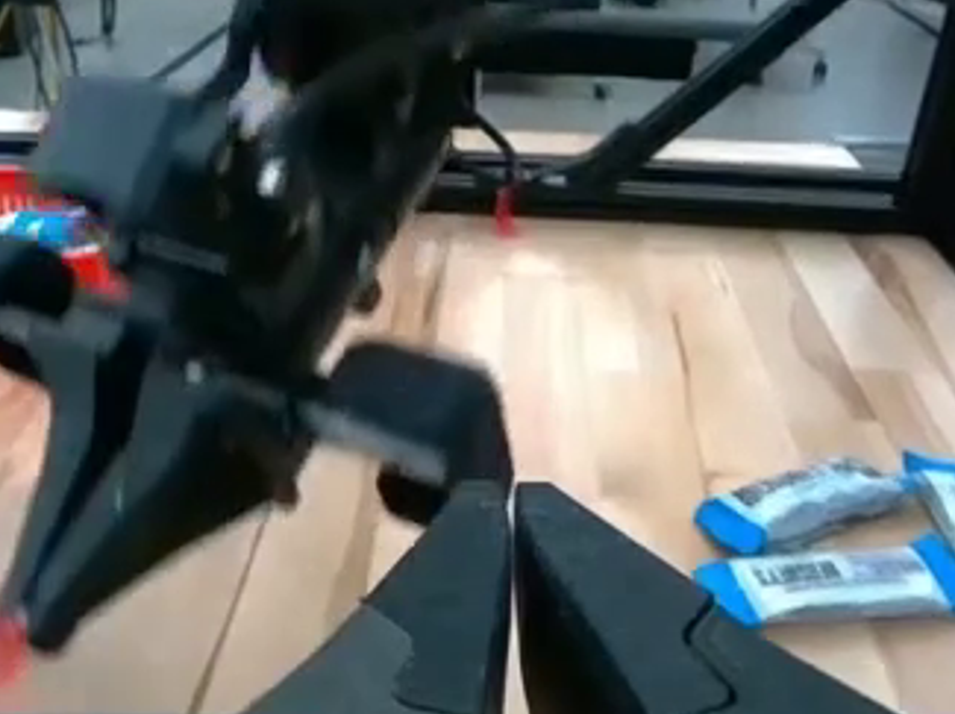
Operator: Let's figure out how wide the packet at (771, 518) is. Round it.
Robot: 3 centimeters.
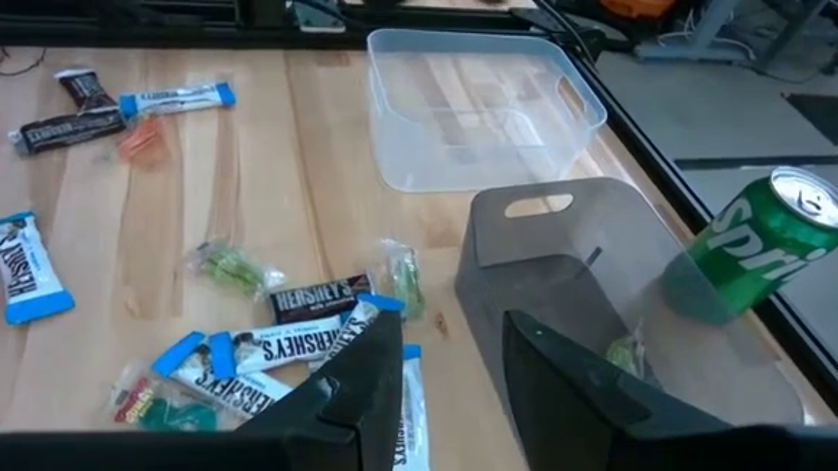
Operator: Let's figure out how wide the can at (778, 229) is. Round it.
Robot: 6 centimeters.
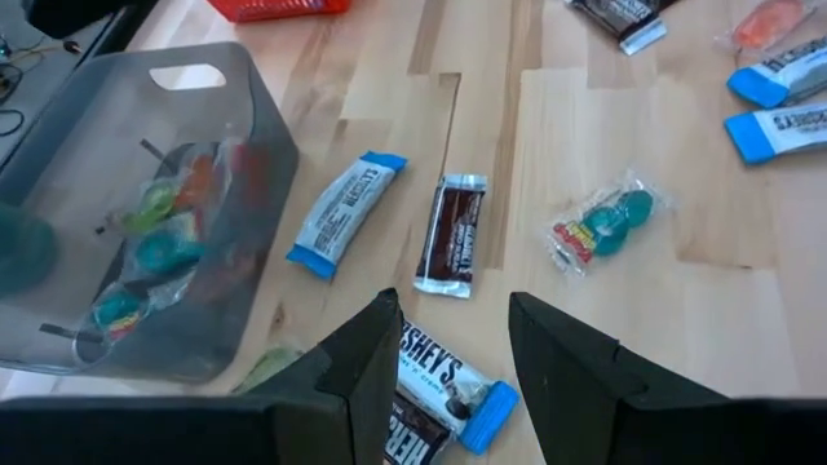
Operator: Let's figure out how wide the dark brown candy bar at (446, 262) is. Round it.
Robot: 3 centimeters.
